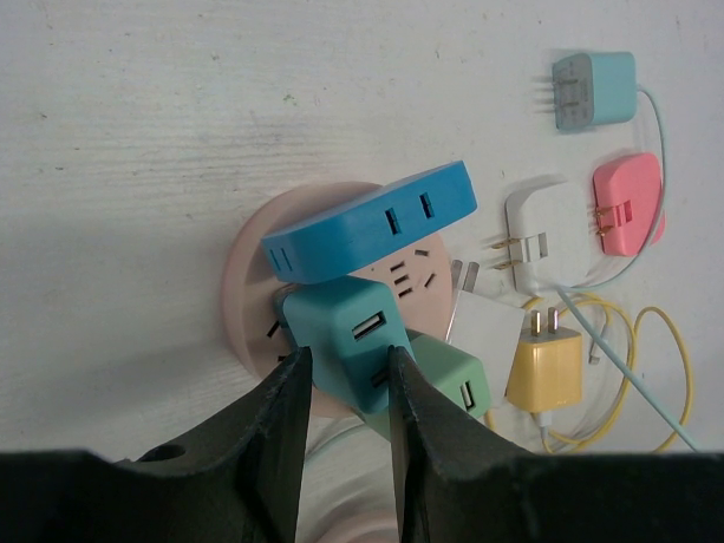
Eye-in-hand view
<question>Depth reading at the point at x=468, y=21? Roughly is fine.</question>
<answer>24cm</answer>
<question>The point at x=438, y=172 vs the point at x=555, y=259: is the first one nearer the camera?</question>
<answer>Yes</answer>
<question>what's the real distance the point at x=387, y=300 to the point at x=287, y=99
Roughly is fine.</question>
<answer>10cm</answer>
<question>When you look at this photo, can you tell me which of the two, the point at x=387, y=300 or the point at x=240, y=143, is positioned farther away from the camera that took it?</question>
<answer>The point at x=240, y=143</answer>
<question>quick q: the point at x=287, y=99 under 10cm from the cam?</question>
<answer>No</answer>
